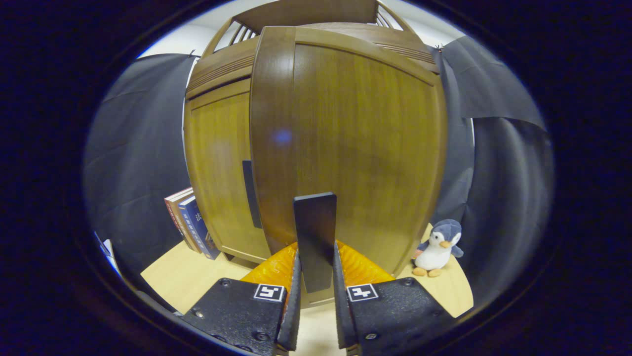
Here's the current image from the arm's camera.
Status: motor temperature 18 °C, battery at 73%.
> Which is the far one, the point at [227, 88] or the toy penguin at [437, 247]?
The toy penguin at [437, 247].
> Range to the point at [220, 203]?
33.2 cm.
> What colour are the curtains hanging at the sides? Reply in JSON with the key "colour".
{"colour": "black"}
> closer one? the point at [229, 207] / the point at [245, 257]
The point at [229, 207].
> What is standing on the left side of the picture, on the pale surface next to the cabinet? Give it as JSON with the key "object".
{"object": "books"}
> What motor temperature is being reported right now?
18 °C
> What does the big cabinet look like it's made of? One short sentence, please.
The cabinet seems to be made of wood.
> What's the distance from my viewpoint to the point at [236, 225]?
34.5 cm.
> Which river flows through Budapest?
The Danube
